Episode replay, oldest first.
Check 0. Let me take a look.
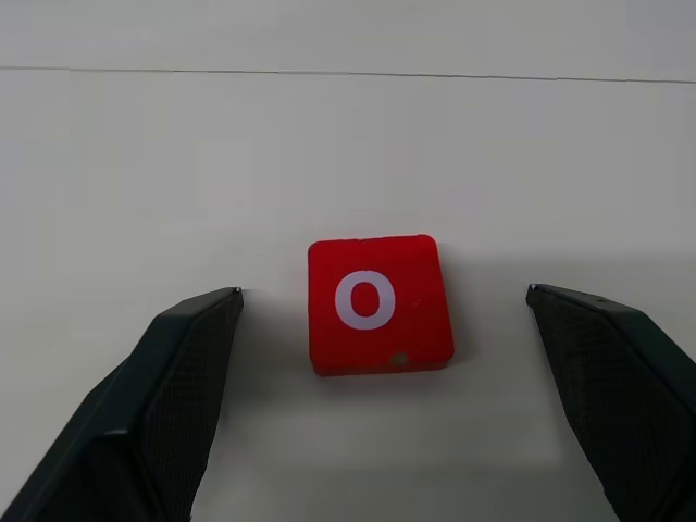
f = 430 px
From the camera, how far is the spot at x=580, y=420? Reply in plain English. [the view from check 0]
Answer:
Somewhere near 8cm.
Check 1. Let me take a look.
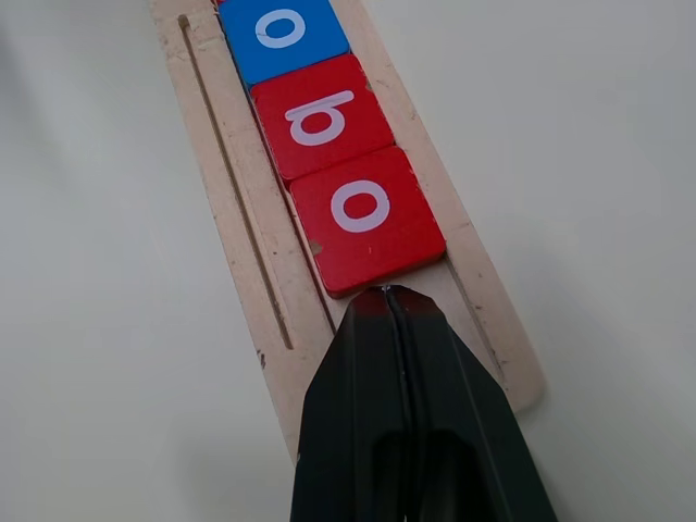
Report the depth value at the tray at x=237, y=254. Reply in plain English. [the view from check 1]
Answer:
The camera is 11cm from the tray at x=237, y=254.
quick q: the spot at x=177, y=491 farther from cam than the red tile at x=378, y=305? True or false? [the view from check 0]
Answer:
false
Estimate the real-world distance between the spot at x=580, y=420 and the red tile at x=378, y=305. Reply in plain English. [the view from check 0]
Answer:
About 4cm.
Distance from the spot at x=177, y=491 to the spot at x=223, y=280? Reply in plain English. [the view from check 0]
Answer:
It comes to 5cm.
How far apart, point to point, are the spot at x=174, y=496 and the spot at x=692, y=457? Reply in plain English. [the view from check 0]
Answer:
Looks like 7cm.
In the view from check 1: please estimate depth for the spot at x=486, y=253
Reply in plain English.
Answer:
It's 10cm away.
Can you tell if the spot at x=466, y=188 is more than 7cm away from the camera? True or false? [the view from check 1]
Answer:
true
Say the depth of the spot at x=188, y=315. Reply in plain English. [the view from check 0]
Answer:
Roughly 7cm from the viewpoint.
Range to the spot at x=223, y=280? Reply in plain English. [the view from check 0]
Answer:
Roughly 11cm.
